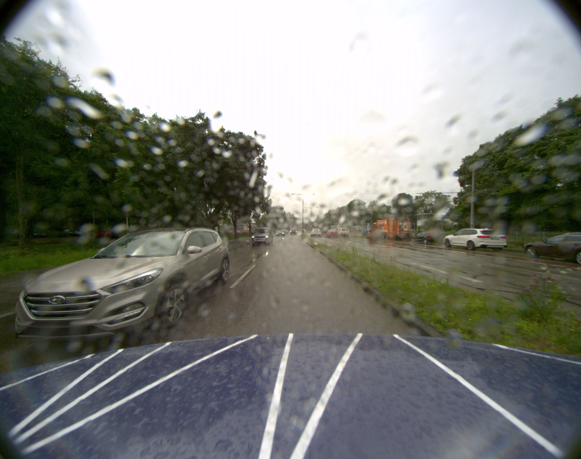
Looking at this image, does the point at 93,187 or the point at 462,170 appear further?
the point at 462,170

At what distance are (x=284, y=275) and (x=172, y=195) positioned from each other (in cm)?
1473

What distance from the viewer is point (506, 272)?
7790 mm

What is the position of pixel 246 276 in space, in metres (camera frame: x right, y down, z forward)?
(-1.62, 1.60, 7.37)

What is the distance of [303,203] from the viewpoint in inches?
1951

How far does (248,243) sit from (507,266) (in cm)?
1939

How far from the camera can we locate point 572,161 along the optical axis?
64.6 feet

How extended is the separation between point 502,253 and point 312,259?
14717mm

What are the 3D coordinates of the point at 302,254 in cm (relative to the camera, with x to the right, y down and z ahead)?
(70, 142, 1271)

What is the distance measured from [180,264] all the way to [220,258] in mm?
1800

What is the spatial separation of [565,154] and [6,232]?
191 ft

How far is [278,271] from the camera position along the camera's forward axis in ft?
26.4

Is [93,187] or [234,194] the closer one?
[93,187]

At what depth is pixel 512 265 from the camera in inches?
372

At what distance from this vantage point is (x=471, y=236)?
16.1 m

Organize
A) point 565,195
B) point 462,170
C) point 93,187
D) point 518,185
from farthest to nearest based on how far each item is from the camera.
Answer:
point 462,170 > point 518,185 > point 565,195 > point 93,187

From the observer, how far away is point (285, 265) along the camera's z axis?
30.1 ft

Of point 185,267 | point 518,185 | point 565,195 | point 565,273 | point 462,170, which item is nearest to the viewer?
point 185,267

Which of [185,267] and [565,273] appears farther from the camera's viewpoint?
[565,273]

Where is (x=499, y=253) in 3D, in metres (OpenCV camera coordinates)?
(15.06, 1.56, 14.77)

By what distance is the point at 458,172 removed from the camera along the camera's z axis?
38.0m

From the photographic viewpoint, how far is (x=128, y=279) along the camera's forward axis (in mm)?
2976

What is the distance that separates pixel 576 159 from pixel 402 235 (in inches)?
667
